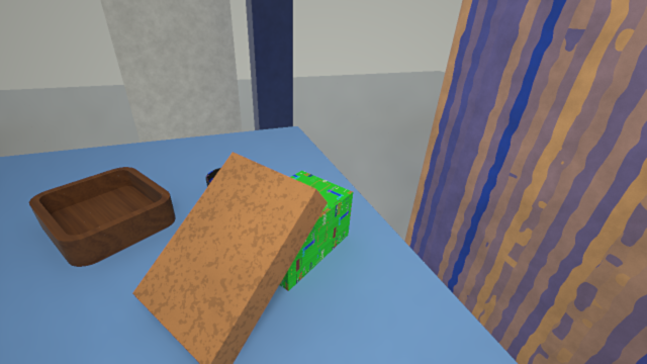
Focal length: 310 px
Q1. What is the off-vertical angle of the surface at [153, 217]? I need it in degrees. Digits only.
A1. 0

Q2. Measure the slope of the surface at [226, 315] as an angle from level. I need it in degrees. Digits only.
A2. 38

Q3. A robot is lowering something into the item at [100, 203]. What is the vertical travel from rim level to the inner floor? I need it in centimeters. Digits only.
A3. 2.2

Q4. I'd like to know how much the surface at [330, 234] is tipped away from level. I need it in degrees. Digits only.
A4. 90

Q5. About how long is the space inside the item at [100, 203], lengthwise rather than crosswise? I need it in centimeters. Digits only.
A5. 9.5

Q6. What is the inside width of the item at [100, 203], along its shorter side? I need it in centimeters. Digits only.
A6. 8.5

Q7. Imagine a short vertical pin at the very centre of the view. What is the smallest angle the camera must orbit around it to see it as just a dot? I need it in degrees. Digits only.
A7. 59

